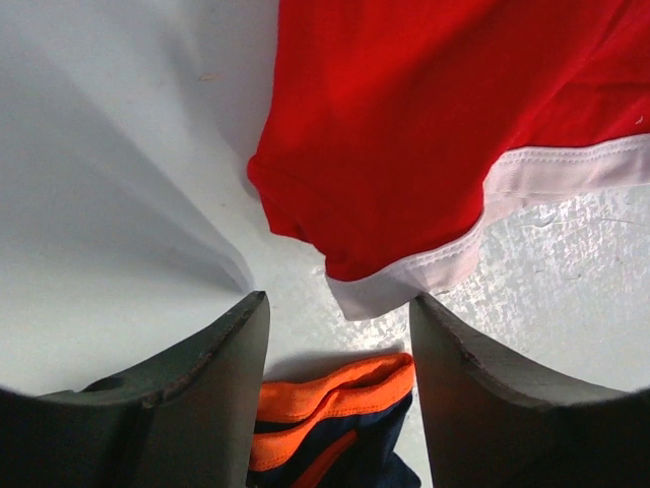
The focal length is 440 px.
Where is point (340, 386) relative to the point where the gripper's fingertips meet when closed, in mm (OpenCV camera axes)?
(3, 44, 45)

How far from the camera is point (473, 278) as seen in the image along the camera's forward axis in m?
0.193

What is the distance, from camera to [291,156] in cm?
12.3

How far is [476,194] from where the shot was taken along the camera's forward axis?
0.121 meters

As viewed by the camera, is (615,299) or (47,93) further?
(615,299)

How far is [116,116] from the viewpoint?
11.3cm

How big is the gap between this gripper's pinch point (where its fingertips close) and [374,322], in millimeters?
43

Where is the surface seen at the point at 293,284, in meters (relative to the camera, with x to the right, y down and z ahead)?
(-0.011, 0.015, 0.161)

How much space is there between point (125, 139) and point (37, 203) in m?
0.029

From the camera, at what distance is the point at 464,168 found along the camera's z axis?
0.395 ft

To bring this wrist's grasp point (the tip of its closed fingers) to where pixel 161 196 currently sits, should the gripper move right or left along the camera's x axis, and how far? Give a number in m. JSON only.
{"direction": "left", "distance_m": 0.051}

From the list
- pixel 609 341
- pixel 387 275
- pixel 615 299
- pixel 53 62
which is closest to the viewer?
pixel 53 62

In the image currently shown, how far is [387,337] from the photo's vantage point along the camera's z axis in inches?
7.63

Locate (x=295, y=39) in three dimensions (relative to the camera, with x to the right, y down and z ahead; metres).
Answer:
(-0.007, -0.052, 0.110)

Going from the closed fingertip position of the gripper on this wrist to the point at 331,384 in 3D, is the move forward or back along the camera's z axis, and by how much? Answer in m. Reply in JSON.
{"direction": "forward", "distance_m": 0.036}

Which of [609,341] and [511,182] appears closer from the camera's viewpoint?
[511,182]

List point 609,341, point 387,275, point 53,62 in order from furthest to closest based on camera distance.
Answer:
point 609,341 → point 387,275 → point 53,62

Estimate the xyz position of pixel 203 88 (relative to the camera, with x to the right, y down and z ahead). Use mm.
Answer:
(-32, -41, 116)

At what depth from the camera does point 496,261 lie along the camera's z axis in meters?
0.192

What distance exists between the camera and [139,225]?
13.0cm

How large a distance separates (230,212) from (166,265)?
27 mm

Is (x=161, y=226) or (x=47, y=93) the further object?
(x=161, y=226)

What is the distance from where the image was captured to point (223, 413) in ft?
0.296

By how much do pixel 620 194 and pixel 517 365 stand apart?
0.160 metres

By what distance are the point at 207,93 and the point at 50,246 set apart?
0.062 metres

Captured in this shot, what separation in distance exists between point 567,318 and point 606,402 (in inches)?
8.90

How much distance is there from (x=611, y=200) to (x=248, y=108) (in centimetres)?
17.2
